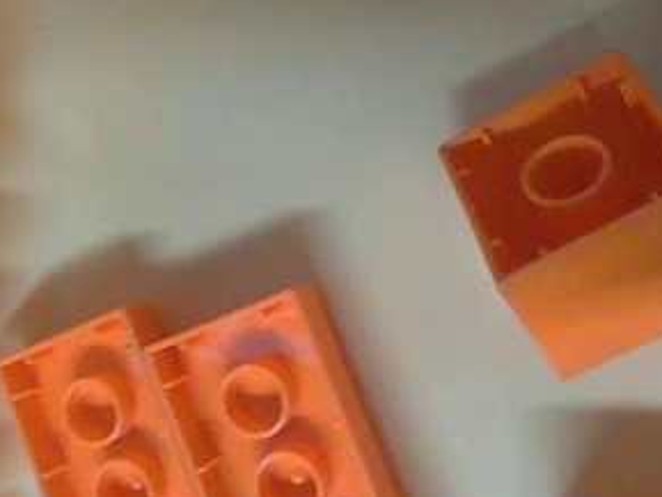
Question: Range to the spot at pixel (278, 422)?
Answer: 0.153m

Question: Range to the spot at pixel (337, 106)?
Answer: 0.160m

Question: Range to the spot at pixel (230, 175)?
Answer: 0.167m

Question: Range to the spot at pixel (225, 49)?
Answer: 0.164m

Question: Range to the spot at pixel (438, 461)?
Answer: 0.162m

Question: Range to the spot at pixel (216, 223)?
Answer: 0.169m

